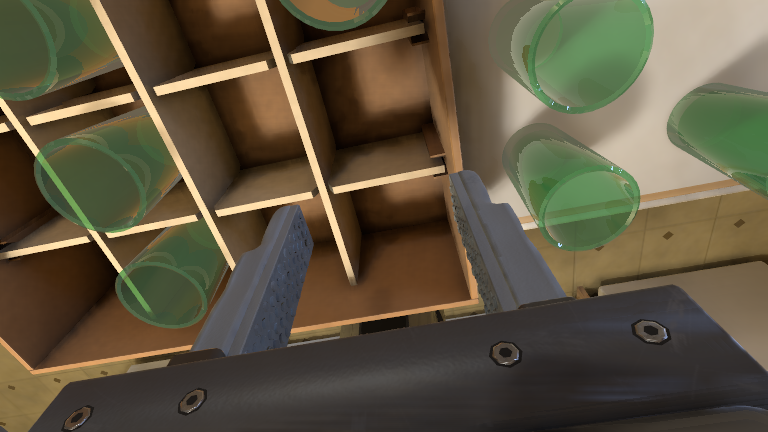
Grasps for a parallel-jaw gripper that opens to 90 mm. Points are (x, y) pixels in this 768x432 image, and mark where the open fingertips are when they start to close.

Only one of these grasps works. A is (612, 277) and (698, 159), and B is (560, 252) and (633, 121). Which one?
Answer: B

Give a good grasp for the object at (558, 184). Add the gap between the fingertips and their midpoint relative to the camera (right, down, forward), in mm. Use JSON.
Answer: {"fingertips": [[515, 226], [619, 140]], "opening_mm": 72, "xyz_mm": [103, -17, 218]}

